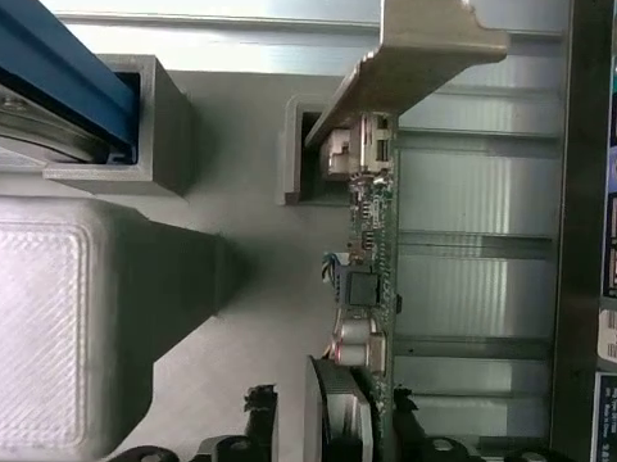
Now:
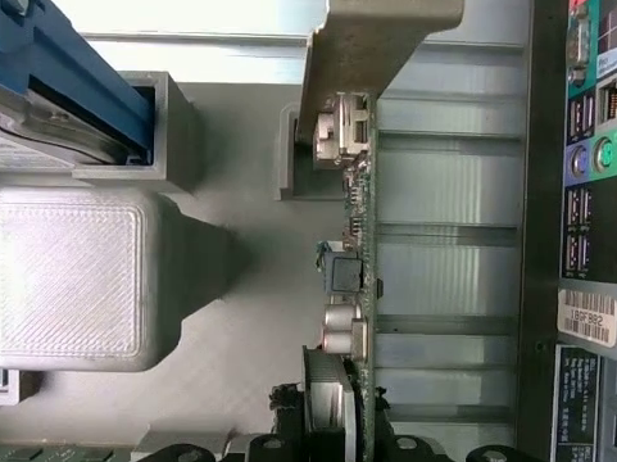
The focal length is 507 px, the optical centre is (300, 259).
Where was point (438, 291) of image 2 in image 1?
[460, 309]
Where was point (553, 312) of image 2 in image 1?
[593, 335]
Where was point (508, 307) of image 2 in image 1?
[540, 328]
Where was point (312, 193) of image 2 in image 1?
[320, 197]
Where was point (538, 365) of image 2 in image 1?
[574, 394]
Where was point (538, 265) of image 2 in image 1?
[576, 281]
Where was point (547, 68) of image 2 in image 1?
[589, 58]
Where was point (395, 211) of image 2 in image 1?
[412, 218]
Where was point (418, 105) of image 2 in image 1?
[441, 100]
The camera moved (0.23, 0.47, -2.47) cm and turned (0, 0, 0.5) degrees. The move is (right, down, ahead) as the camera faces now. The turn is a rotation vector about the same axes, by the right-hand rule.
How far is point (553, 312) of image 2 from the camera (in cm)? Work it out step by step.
Match in image 1: (593, 335)
Lens distortion: small
With the camera's turn undone = (593, 335) rotated by (0, 0, -0.5) degrees = (594, 332)
Disparity in x = 594 - 553 = 41 px
Pixels from centre = 594 - 300 = 294 px
Depth = (focal length * move right - pixels from centre * move ahead) / disparity = (507 * 0.23 - 294 * (-2.47)) / 41 = (116.61 - (-726.18)) / 41 = 842.79 / 41 = 20.6 cm
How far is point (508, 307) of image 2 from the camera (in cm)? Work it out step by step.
Match in image 1: (540, 328)
Lens distortion: small
With the camera's turn undone = (540, 328) rotated by (0, 0, -0.5) degrees = (541, 326)
Disparity in x = 541 - 508 = 33 px
Pixels from centre = 541 - 300 = 241 px
Depth = (focal length * move right - pixels from centre * move ahead) / disparity = (507 * 0.23 - 241 * (-2.47)) / 33 = (116.61 - (-595.27)) / 33 = 711.88 / 33 = 21.6 cm
